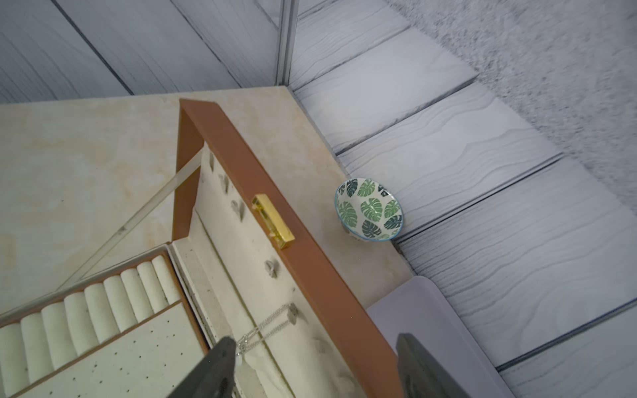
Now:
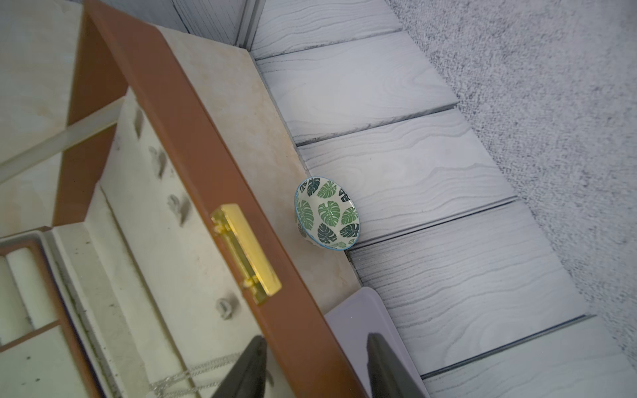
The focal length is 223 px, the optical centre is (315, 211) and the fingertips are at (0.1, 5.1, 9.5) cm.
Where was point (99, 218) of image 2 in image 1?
[196, 230]
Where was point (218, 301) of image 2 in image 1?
[265, 262]
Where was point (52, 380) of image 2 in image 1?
[181, 336]
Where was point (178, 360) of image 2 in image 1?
[250, 320]
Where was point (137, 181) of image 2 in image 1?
[214, 199]
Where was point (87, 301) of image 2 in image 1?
[195, 287]
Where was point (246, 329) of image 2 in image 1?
[287, 283]
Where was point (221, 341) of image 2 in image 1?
[273, 297]
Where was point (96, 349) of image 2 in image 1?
[202, 318]
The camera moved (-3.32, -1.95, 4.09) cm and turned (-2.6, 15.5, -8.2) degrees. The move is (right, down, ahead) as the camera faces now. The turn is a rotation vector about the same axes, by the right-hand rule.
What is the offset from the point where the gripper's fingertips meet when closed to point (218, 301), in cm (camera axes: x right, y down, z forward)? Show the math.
Match in image 1: (265, 262)
Lens distortion: small
Without the rotation = (265, 262) rotated by (2.6, -15.5, 8.2) degrees = (190, 243)
Shift in y = 243 - 301 = -58 px
Pixels from centre = 243 - 211 = 32 px
Depth = (focal length * move down - pixels from centre * move ahead) / shift = (223 * (-1.95) - 32 * 4.09) / (-58) = (-434.85 - 130.88) / (-58) = -565.73 / (-58) = 9.8 cm
Right of the camera ≈ -4.2 cm
Down from the camera ≈ 3.6 cm
From the fingertips = (right, down, depth) - fingertips = (-4.2, 3.6, 9.8) - (0.1, 5.1, 9.5) = (-4.3, -1.5, 0.3) cm
Would the fingertips close on that exact spot? maybe
